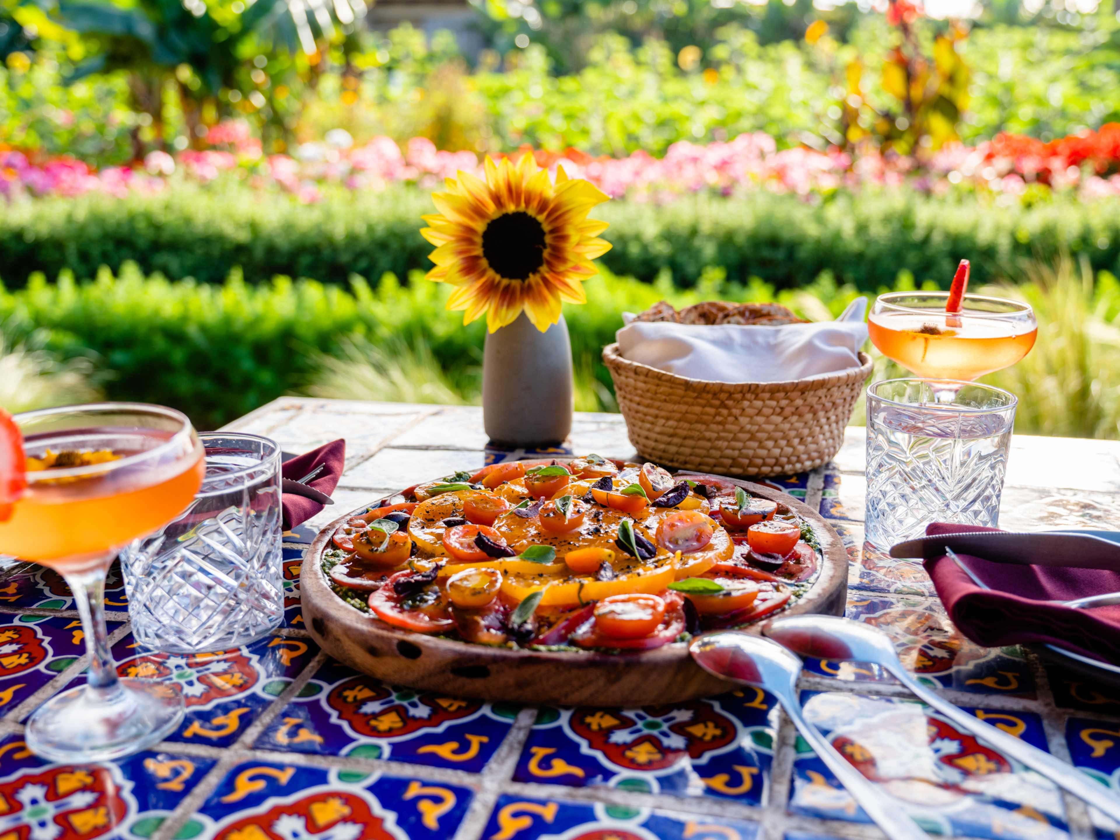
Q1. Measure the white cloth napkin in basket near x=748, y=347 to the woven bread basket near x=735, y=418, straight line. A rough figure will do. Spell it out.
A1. Ten centimetres

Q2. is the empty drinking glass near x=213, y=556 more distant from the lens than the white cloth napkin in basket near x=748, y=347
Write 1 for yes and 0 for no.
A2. 0

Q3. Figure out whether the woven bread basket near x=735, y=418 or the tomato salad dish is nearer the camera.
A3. The tomato salad dish

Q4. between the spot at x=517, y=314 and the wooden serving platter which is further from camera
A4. The spot at x=517, y=314

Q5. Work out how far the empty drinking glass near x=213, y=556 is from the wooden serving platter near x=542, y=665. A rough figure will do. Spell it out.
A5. Twenty centimetres

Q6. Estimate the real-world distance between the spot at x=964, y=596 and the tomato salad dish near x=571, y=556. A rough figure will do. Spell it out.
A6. Twenty centimetres

